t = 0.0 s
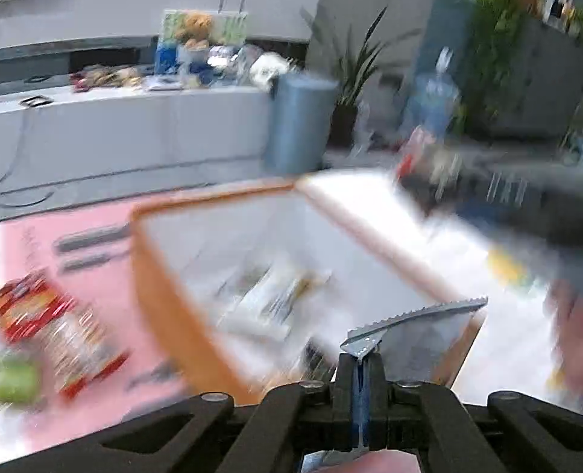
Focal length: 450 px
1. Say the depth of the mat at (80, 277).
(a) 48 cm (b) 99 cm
a
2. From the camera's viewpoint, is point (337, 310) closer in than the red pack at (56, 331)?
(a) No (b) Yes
a
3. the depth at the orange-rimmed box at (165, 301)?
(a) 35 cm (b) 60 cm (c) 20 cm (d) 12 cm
a
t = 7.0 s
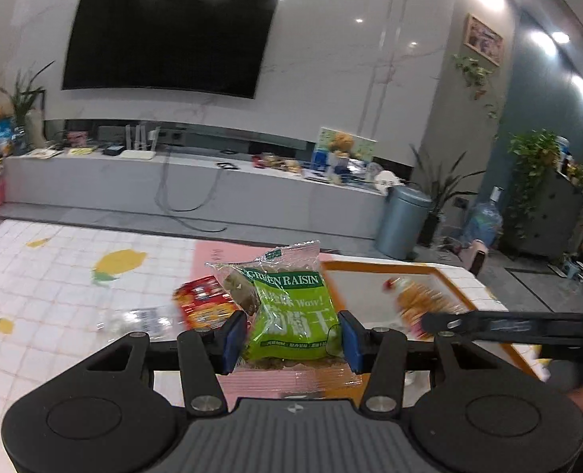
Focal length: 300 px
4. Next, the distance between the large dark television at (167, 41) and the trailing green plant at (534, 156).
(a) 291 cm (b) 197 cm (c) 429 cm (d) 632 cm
a
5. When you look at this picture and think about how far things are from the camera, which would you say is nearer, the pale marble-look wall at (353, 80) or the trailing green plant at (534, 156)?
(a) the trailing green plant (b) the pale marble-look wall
b
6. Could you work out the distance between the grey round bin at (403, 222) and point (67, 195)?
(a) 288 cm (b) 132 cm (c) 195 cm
c
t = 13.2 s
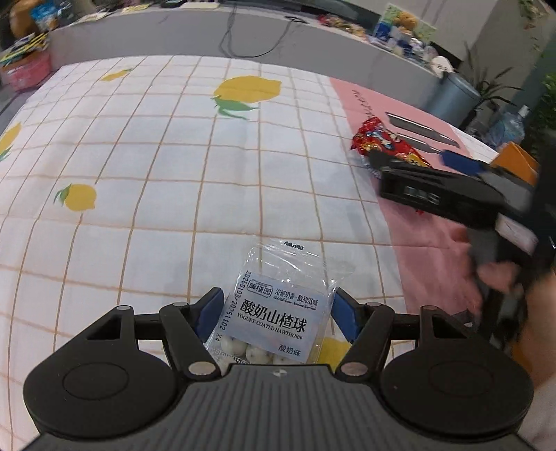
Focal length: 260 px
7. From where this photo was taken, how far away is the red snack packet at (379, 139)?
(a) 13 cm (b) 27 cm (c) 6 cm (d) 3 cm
b
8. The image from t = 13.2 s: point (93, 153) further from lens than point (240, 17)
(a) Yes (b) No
b
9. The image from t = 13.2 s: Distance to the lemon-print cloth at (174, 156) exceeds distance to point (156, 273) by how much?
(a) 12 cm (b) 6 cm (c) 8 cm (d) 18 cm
b
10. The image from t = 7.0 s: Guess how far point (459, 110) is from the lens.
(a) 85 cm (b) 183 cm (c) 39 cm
b
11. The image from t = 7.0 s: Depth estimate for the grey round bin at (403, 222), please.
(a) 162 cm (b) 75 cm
a
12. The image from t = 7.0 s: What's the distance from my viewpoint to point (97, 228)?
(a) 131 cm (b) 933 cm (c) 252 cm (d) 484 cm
a
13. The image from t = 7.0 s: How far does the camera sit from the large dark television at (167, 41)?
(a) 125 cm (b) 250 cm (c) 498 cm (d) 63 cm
a
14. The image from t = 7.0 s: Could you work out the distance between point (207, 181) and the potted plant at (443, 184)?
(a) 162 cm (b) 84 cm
a
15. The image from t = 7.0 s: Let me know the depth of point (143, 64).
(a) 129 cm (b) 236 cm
a
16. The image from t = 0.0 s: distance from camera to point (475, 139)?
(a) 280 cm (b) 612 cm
a
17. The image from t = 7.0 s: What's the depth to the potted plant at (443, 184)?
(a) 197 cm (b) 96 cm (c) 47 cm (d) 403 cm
a
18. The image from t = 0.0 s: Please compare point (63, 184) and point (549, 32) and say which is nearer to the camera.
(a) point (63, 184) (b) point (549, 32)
a
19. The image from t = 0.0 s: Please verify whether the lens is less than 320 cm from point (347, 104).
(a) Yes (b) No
a
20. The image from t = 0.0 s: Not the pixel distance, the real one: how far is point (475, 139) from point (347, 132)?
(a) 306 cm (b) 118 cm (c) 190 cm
b
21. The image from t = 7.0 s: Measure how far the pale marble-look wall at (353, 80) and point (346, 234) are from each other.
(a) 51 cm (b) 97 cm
b
